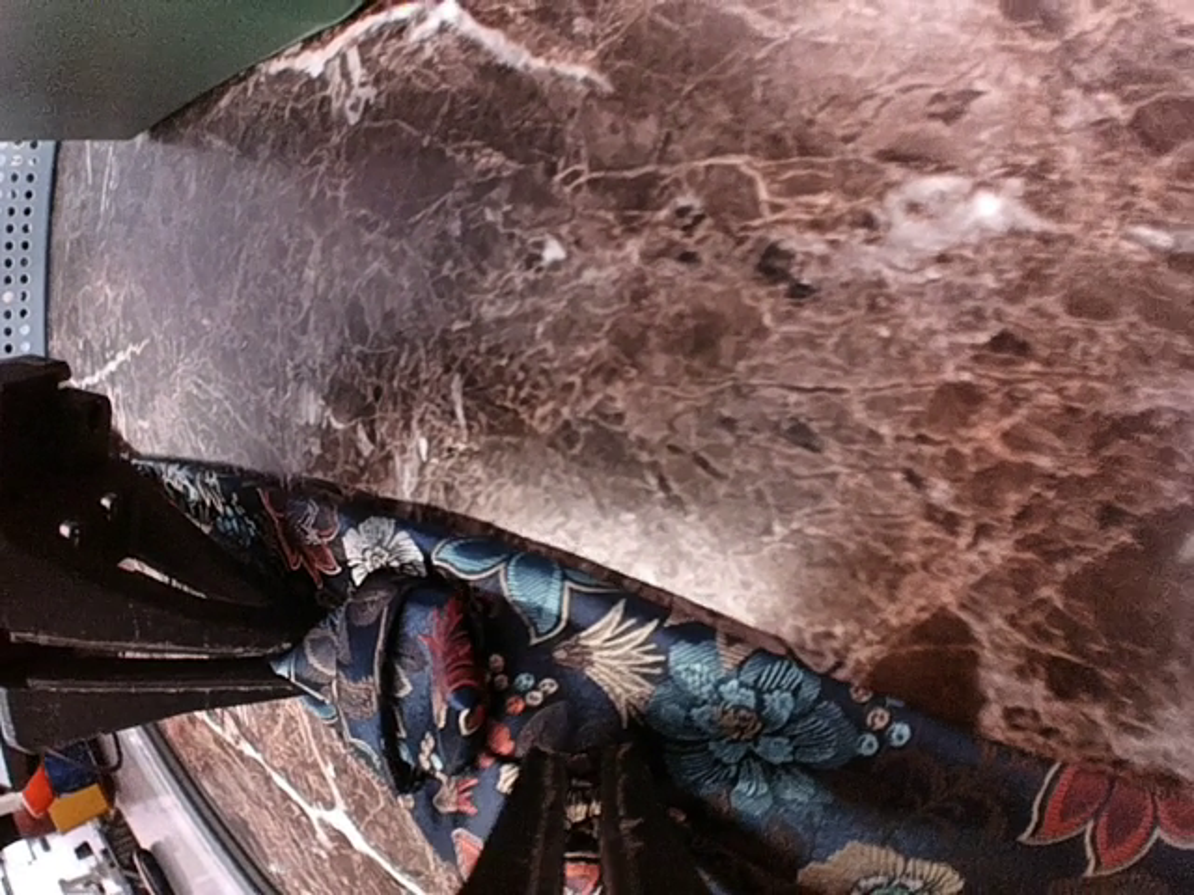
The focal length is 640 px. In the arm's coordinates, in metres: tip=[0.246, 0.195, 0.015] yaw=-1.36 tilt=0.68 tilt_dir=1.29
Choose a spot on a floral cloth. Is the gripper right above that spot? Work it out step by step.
Floral cloth: pixel (461, 651)
Going straight down, the gripper lands at: (581, 772)
Offset right in the image ~ -0.022 m
Offset up in the image ~ 0.018 m
Image right, in the arm's axes = (cos(yaw), sin(yaw)) = (cos(-1.36), sin(-1.36)) = (0.209, -0.978)
Image up, in the arm's axes = (-sin(yaw), cos(yaw)) = (0.978, 0.209)
Move = offset right * image right + offset up * image up = -0.022 * (0.209, -0.978) + 0.018 * (0.978, 0.209) = (0.013, 0.025) m
Goal = tip + move = (0.246, 0.195) + (0.013, 0.025) = (0.259, 0.220) m
Distance to move = sqrt(0.013**2 + 0.025**2) = 0.028 m
Lined up (within 0.02 m)? 0.028 >= 0.02, so no
